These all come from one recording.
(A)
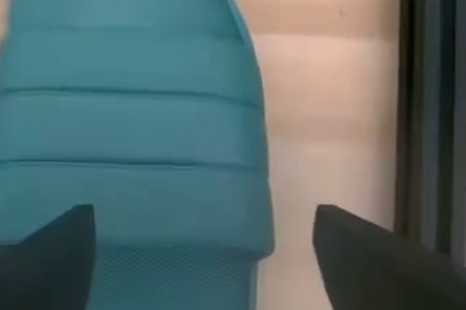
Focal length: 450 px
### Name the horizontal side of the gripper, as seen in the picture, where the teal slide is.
left

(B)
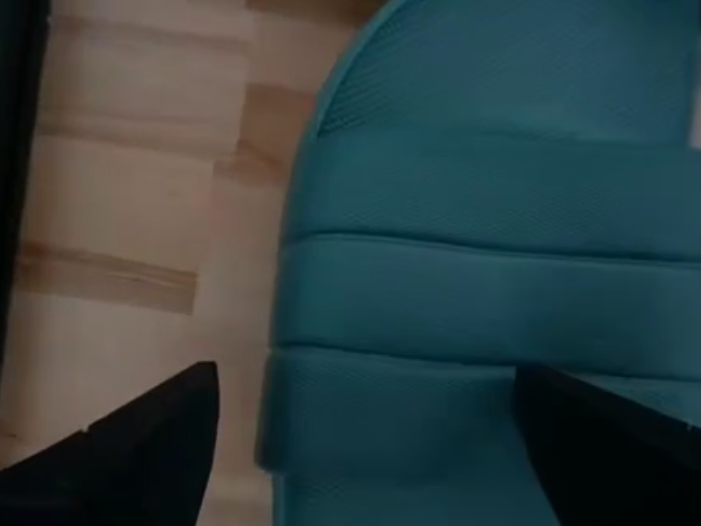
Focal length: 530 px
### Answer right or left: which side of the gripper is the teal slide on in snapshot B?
right

